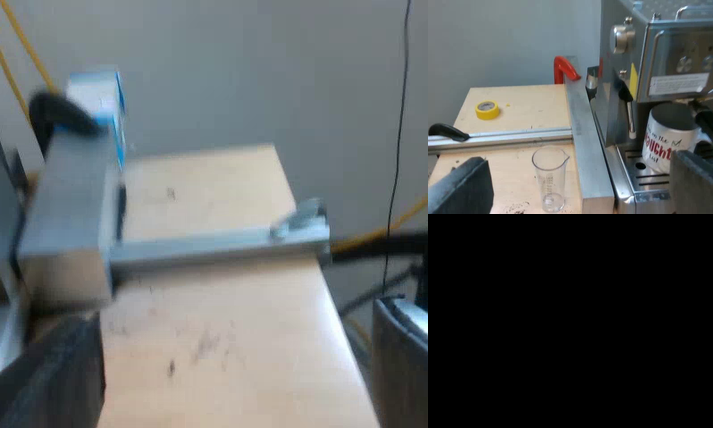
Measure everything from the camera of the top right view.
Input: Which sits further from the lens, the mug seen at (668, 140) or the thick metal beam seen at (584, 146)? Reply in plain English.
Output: The thick metal beam is deeper.
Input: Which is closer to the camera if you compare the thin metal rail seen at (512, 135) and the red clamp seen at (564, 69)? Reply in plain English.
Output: Pretty sure it's the thin metal rail.
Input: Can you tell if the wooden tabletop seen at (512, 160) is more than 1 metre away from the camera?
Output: no
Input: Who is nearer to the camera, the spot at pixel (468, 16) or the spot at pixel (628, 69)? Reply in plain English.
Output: I'd say the spot at pixel (628, 69).
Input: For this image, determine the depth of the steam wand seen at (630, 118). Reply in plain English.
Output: It's roughly 0.474 metres from the lens.
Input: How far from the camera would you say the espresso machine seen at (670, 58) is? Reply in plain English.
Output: Its depth is about 0.301 metres.
